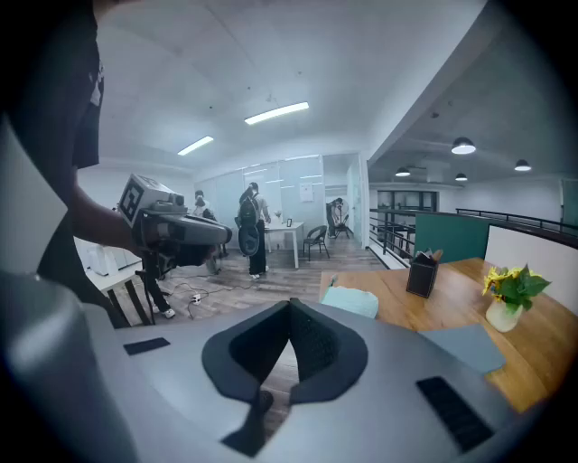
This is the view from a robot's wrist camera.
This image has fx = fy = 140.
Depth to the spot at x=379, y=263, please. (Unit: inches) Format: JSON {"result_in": 87.6}
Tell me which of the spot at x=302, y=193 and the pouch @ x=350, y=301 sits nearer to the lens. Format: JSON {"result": "pouch @ x=350, y=301"}
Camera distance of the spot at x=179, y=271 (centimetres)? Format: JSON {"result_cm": 235.3}
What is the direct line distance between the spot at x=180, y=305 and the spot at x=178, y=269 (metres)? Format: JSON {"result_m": 1.478}
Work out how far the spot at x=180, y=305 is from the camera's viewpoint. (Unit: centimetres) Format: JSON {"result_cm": 137.2}
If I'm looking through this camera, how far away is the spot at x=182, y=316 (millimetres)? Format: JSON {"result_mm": 1188}
